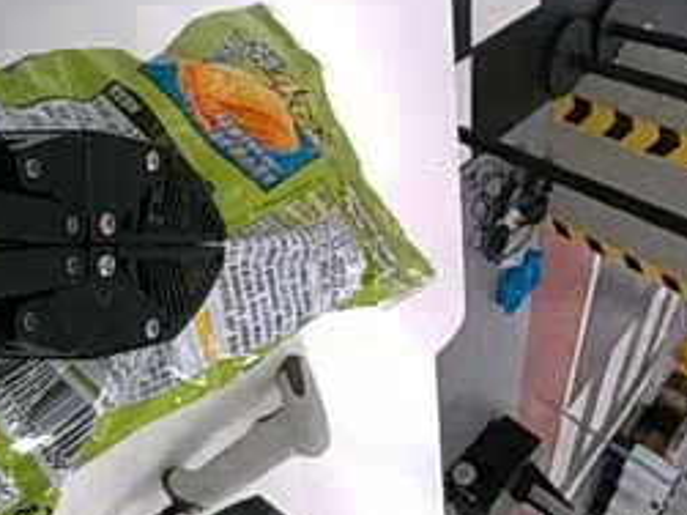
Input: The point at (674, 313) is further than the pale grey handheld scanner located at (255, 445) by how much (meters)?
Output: 7.12
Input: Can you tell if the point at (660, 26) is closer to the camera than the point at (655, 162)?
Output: no
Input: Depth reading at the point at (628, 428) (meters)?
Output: 9.66
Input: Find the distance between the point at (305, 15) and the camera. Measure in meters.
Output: 0.42
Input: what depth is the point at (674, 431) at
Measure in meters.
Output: 10.02
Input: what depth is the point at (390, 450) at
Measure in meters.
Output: 0.90
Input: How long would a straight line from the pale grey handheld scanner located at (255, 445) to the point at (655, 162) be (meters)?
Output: 2.19
